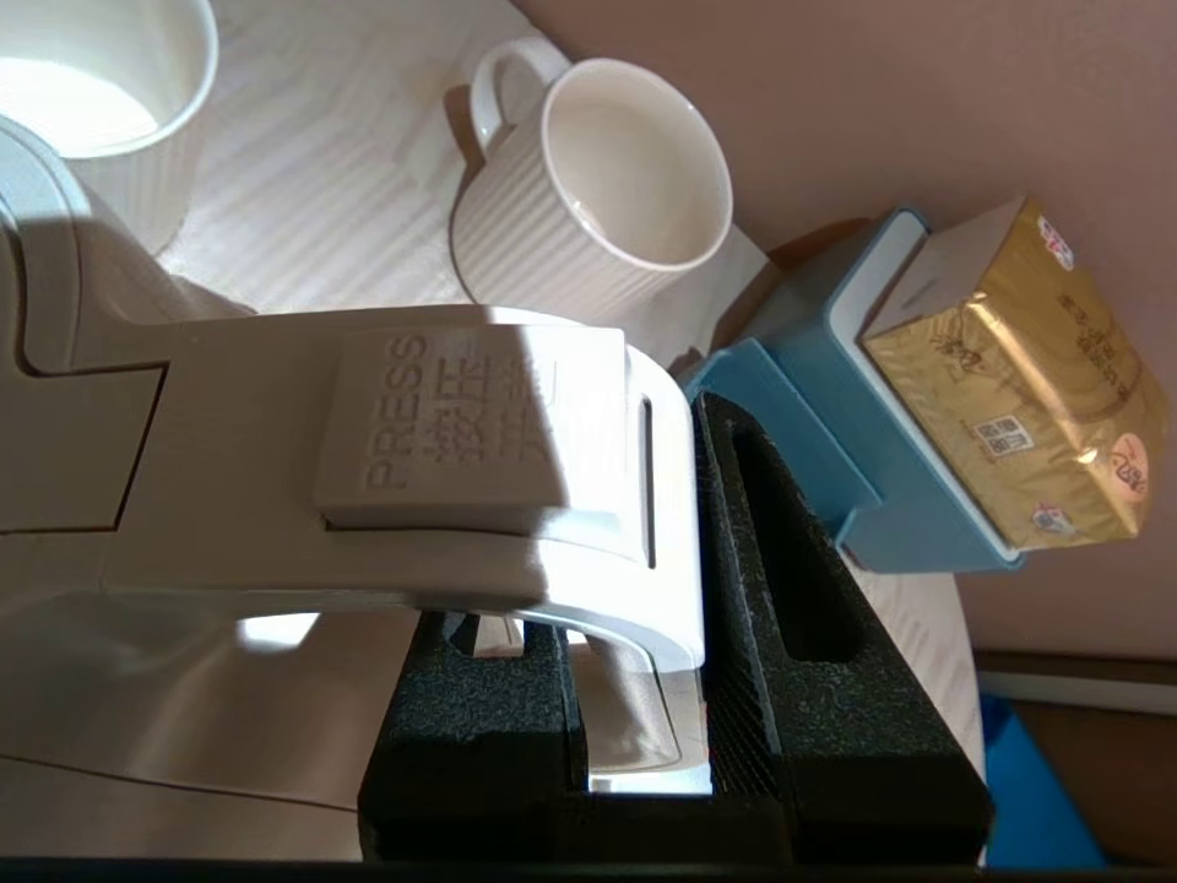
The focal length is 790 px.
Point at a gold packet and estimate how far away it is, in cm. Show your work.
Position in the image: (1010, 366)
Endpoints: (926, 242), (1136, 533)
Apparent span = √((1136 − 926)² + (533 − 242)²) = 359 px
True span ≈ 16.5 cm
Distance = focal length × true span ÷ apparent span = 790 × 16.5 ÷ 359 = 36.3 cm
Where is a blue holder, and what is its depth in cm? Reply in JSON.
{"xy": [896, 510], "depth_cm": 41.3}
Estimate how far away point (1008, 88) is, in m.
0.34
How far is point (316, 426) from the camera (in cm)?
6.9
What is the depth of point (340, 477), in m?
0.06
